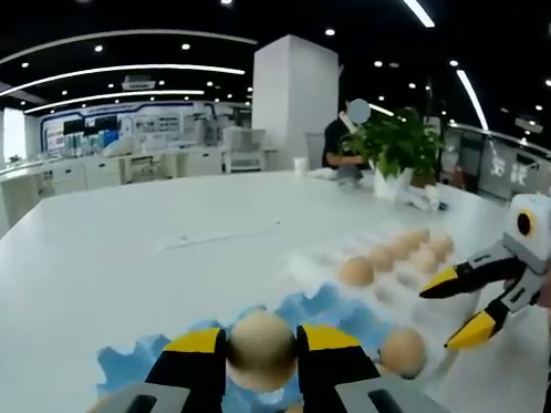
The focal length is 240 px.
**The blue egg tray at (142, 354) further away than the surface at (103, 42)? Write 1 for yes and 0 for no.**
0

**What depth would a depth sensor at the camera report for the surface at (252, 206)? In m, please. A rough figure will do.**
It's roughly 0.60 m from the lens.

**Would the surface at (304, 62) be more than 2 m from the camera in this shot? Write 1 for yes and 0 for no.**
1

